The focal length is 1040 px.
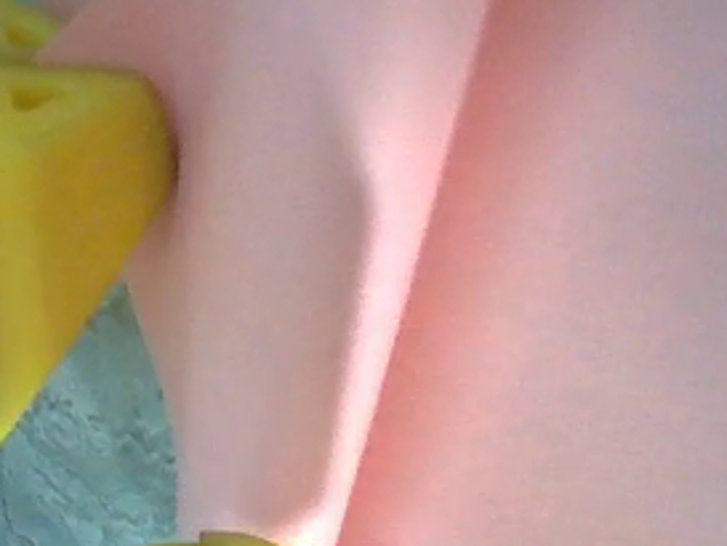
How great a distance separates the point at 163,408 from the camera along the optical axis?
13.1cm

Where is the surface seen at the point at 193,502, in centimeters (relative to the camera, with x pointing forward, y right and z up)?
(12.5, -2.1, -2.7)

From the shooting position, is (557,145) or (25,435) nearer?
(557,145)

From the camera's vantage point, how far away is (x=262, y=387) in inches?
4.29

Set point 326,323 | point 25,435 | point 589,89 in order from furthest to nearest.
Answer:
1. point 25,435
2. point 326,323
3. point 589,89

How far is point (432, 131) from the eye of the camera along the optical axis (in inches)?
3.65

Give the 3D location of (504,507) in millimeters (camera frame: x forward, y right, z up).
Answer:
(99, 12, -21)

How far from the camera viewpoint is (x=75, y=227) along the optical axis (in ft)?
0.325

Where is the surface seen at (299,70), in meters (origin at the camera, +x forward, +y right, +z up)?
(0.093, -0.006, 0.018)

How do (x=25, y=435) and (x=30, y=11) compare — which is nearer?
(x=30, y=11)

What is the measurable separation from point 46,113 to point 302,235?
2.7 centimetres

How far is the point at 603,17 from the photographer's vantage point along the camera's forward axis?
8.0 centimetres

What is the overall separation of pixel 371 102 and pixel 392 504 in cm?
4.2

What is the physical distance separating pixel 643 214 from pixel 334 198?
2.8 cm

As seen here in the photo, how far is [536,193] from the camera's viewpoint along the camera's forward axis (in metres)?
0.088

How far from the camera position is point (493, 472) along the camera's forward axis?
9.9cm

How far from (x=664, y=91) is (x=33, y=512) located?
0.122 metres

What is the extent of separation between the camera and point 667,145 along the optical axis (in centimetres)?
8.0

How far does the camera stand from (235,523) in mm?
118

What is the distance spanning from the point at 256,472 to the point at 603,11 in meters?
0.061

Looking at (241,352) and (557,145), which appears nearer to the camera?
(557,145)

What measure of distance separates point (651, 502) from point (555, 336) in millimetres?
15

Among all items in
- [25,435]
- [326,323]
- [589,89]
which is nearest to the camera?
[589,89]
